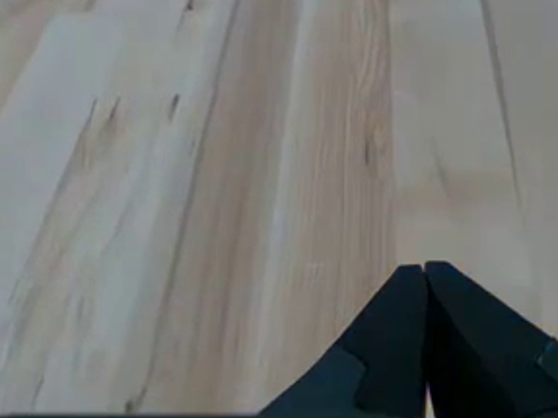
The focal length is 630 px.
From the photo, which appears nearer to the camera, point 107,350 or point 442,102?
point 107,350

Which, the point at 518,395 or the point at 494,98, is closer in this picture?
the point at 518,395

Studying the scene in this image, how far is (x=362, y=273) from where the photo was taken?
206 mm

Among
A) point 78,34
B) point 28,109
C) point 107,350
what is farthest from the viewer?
point 78,34

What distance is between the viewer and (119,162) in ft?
0.856

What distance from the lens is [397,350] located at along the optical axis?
0.071 metres

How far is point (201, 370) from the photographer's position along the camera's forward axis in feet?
0.643

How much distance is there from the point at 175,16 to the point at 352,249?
174 millimetres

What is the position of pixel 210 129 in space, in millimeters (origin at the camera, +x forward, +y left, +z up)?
(263, 27, 33)

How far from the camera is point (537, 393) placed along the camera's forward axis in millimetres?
60

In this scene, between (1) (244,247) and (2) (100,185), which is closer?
(1) (244,247)

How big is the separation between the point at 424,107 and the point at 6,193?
168 mm

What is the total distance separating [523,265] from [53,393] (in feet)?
0.493

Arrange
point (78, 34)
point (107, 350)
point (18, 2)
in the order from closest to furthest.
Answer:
point (107, 350)
point (78, 34)
point (18, 2)

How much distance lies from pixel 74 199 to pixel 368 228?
0.114m

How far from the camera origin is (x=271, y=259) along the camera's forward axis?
0.711 feet

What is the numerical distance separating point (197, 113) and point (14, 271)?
0.092 meters

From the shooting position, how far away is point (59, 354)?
20.9 centimetres

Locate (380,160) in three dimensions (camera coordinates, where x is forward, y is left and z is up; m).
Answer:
(0.236, -0.039, 0.018)

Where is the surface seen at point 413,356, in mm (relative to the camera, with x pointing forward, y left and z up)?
(70, -15, -17)

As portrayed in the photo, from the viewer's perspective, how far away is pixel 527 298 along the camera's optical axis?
0.619 ft

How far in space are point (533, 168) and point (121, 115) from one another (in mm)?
172

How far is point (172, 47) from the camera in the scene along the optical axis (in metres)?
0.306
